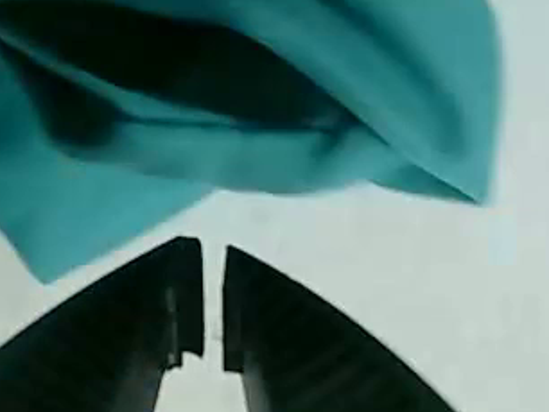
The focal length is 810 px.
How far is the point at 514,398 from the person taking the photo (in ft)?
0.796

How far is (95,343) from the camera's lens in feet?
0.358

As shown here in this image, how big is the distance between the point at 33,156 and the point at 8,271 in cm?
3.8

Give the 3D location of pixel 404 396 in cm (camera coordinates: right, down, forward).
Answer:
(1.6, 2.3, 10.0)

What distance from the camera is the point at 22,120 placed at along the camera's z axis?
186 millimetres

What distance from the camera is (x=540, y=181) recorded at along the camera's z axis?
220mm

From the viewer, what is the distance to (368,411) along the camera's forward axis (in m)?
0.098

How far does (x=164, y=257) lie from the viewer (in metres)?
0.129

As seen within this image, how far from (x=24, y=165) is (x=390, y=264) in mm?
100

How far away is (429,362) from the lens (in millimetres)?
235

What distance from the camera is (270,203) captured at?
213 mm

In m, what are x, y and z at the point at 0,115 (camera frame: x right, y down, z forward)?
(-0.064, -0.021, 0.186)

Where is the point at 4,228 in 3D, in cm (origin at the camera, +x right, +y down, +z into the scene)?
(-6.5, 0.5, 19.5)

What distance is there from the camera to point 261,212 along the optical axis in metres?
0.214
